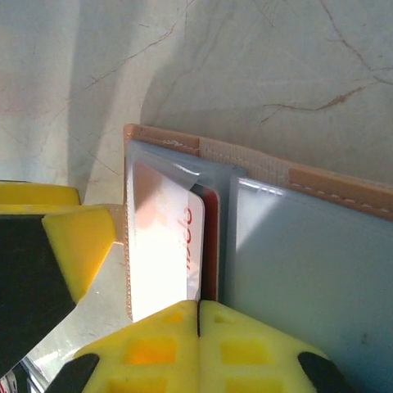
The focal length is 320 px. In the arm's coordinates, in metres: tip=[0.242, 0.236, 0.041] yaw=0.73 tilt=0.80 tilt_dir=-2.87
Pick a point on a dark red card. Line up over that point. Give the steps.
Dark red card: at (212, 246)
Where the gripper would land: (257, 285)
Gap right in the picture ≈ 0.001 m
Gap up in the picture ≈ 0.021 m
Picture right, in the arm's axes = (cos(yaw), sin(yaw)) = (cos(0.73), sin(0.73)) = (0.745, 0.667)
Picture up, in the arm's axes = (-sin(yaw), cos(yaw)) = (-0.667, 0.745)
Move = gap right · picture right + gap up · picture up = 0.001 · (0.745, 0.667) + 0.021 · (-0.667, 0.745) = (-0.013, 0.016) m
Goal = tip + move = (0.242, 0.236) + (-0.013, 0.016) = (0.229, 0.252) m
Length of the move = √((-0.013)² + 0.016²) = 0.021 m
Lined up to begin with (within 0.02 m)? 0.021 ≥ 0.02, so no
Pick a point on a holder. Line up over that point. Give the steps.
Holder: at (360, 201)
Where the gripper would land: (257, 285)
Gap right in the picture ≈ 0.036 m
Gap up in the picture ≈ 0.035 m
Picture right, in the arm's axes = (cos(yaw), sin(yaw)) = (cos(0.73), sin(0.73)) = (0.745, 0.667)
Picture up, in the arm's axes = (-sin(yaw), cos(yaw)) = (-0.667, 0.745)
Move = gap right · picture right + gap up · picture up = 0.036 · (0.745, 0.667) + 0.035 · (-0.667, 0.745) = (0.003, 0.050) m
Goal = tip + move = (0.242, 0.236) + (0.003, 0.050) = (0.245, 0.286) m
Length of the move = √(0.003² + 0.050²) = 0.050 m
Lined up to begin with (within 0.02 m)? 0.050 ≥ 0.02, so no
